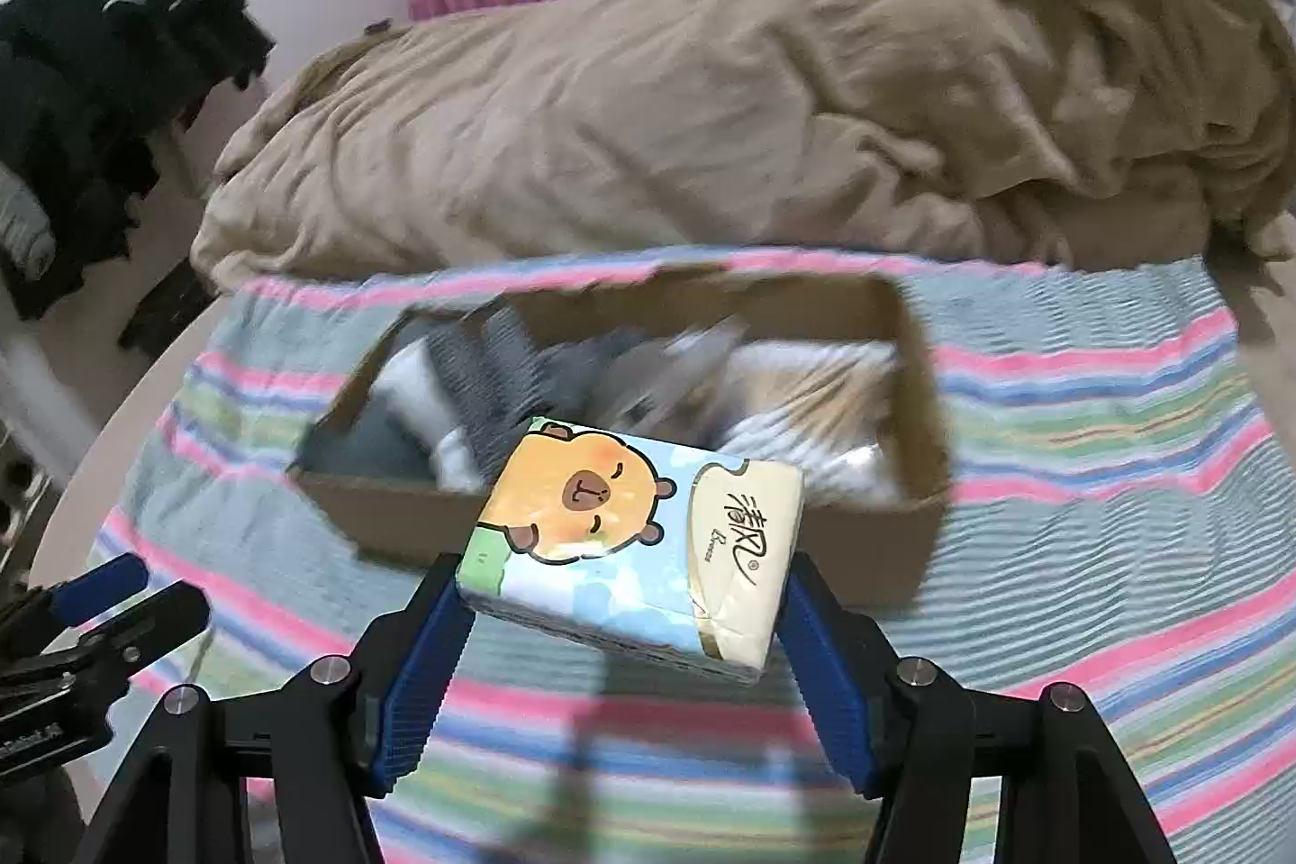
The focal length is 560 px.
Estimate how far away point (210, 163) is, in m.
1.20
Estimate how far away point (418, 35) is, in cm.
63.5
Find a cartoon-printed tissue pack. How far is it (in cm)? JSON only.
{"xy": [618, 541], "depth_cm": 10.5}
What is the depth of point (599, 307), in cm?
26.1
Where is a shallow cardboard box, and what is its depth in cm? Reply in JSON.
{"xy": [873, 554], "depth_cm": 15.1}
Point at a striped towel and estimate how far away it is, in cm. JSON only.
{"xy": [602, 823], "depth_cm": 15.0}
